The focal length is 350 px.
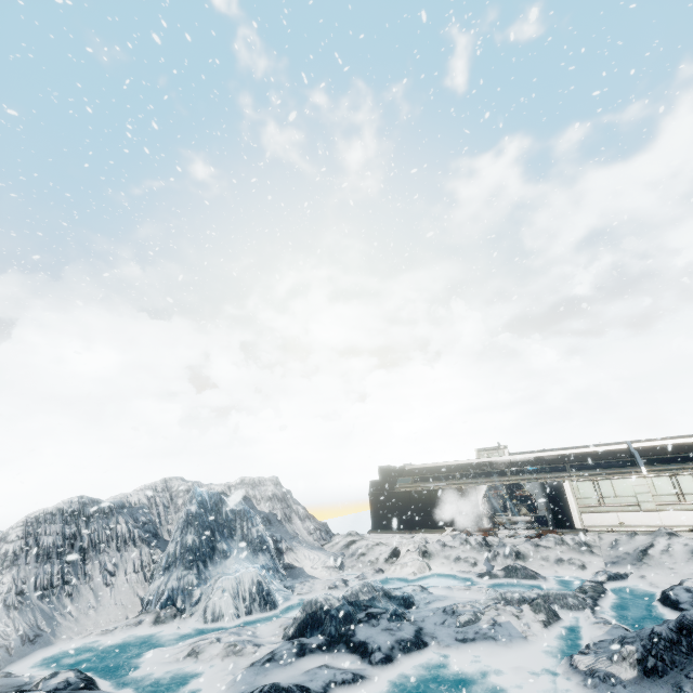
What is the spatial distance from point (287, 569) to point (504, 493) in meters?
19.0

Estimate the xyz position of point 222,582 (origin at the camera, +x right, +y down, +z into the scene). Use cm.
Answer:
(-546, 1038, 1527)

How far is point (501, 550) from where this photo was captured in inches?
739

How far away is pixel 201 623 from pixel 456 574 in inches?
476

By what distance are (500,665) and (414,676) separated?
2351mm

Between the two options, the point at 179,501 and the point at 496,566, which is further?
the point at 179,501

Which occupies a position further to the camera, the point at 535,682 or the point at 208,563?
the point at 208,563

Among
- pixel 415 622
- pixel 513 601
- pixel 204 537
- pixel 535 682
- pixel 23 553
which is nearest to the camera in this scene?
pixel 535 682

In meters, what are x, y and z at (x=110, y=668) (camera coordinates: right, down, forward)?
(-7.68, 10.51, 11.30)

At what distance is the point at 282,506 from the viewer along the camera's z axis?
1003 inches

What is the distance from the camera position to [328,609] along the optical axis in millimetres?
11914

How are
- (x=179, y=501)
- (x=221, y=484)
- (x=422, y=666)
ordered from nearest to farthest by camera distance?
(x=422, y=666), (x=179, y=501), (x=221, y=484)

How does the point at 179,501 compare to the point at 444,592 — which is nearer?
the point at 444,592

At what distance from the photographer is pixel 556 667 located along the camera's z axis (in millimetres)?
9172

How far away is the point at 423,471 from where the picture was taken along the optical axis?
28734 millimetres

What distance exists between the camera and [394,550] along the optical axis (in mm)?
20641

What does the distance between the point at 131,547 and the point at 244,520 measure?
19.5 ft

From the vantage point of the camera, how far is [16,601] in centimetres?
1373

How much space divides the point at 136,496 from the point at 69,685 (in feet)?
47.3

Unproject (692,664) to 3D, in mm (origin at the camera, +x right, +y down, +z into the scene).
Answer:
(7235, 6646, 7246)

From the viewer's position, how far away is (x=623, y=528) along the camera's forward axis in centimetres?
1944

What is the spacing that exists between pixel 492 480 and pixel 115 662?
21.9 m

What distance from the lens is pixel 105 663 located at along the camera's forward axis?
11.8 m
